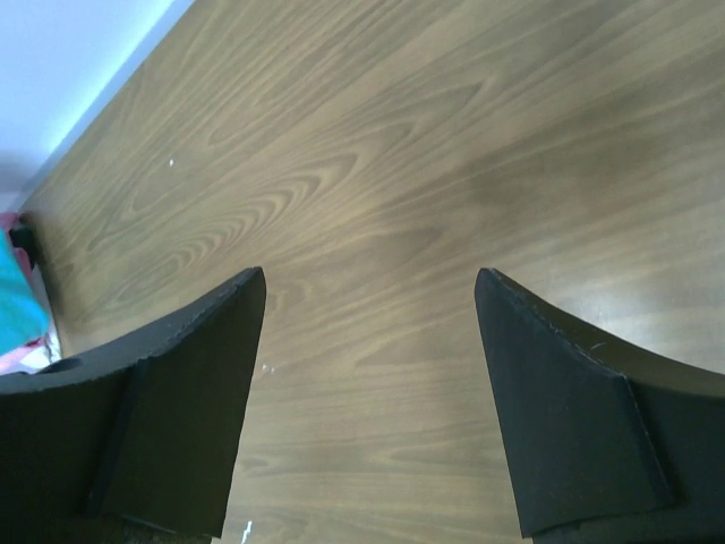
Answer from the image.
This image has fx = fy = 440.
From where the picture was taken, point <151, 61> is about 44 cm away.
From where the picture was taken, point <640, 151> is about 22 cm away.
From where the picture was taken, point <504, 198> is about 26 cm away.
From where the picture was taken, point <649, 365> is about 7 cm away.
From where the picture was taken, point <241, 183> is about 39 cm away.
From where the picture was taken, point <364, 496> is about 34 cm away.
